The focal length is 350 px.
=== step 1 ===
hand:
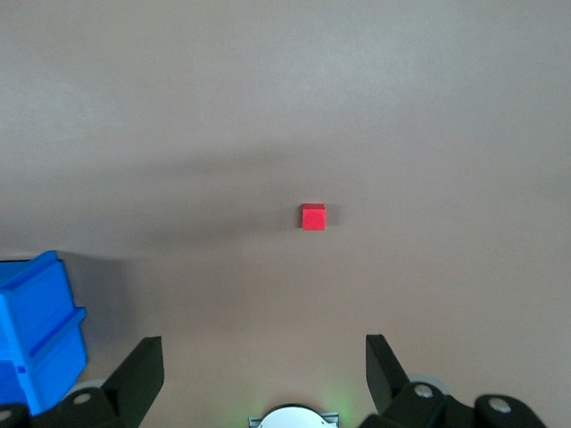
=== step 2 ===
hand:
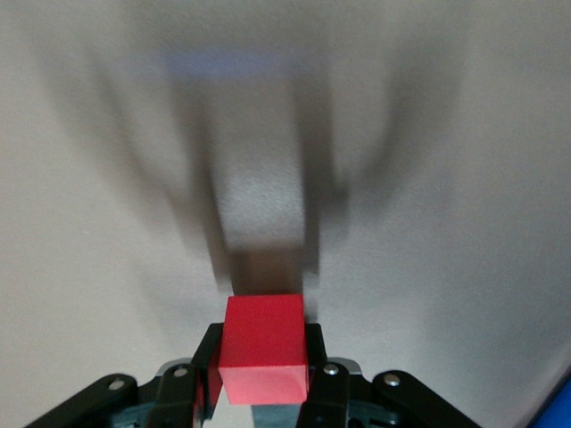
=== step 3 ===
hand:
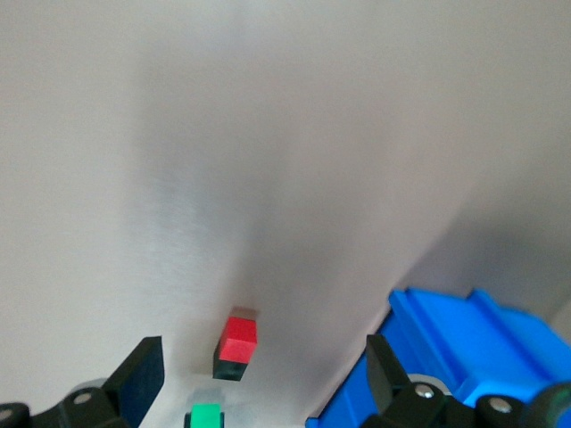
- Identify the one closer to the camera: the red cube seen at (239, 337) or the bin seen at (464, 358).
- the bin
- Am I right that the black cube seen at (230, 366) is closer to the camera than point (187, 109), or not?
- nope
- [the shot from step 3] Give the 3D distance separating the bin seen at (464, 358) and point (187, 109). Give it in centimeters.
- around 35.0 centimeters
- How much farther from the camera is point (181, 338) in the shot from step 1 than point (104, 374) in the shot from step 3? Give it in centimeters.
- 22.5 centimeters
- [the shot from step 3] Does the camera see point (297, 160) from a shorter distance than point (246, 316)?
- yep
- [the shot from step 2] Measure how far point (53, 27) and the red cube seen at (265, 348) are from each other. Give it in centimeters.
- around 13.5 centimeters
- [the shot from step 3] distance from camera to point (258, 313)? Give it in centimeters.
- around 41.9 centimeters
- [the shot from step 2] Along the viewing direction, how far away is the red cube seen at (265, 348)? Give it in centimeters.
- around 14.2 centimeters
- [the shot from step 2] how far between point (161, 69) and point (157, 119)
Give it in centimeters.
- around 1.8 centimeters
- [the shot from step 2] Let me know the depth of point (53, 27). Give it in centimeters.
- around 10.7 centimeters
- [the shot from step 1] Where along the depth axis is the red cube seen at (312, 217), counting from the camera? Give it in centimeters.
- around 54.6 centimeters
